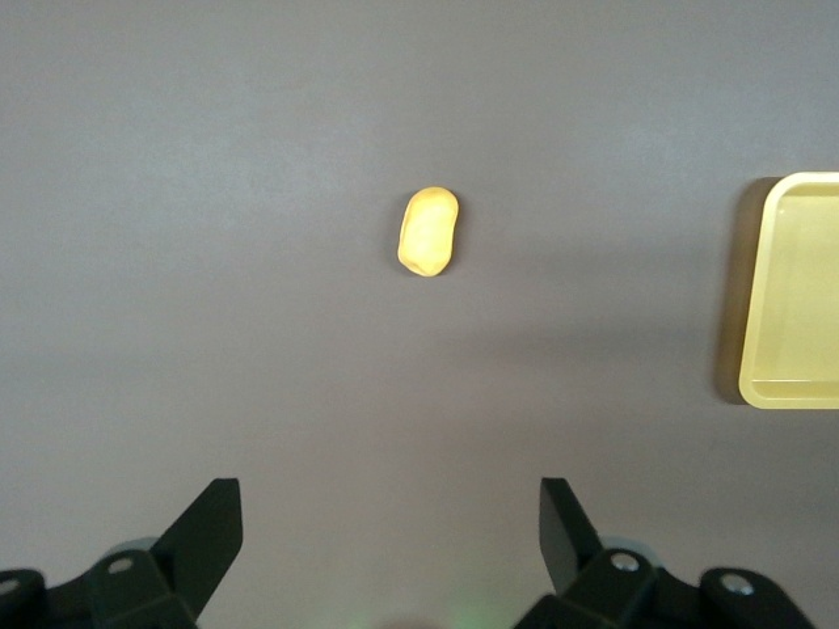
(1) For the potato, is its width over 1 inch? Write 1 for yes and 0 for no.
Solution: 1
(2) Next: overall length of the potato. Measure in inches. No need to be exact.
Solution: About 4 inches
